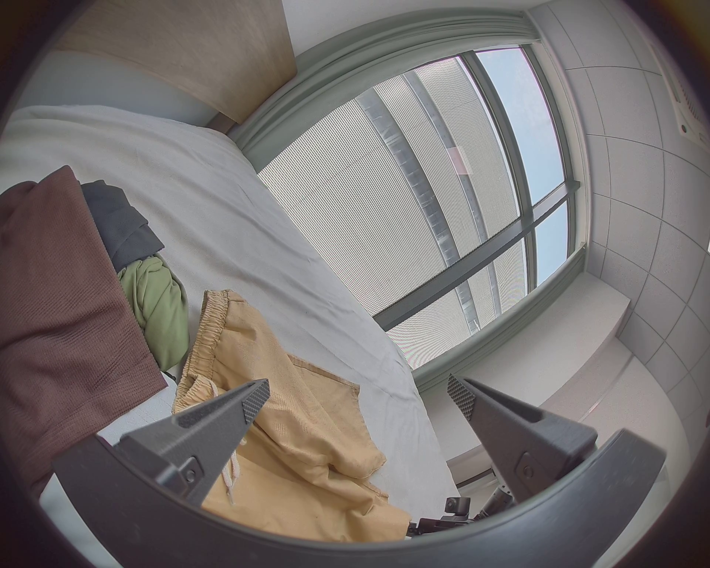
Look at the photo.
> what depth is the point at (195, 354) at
17.2 centimeters
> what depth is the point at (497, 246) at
131.8 centimeters
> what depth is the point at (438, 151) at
103.0 centimeters
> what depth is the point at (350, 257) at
128.2 centimeters
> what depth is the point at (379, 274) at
139.1 centimeters
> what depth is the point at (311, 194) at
104.8 centimeters
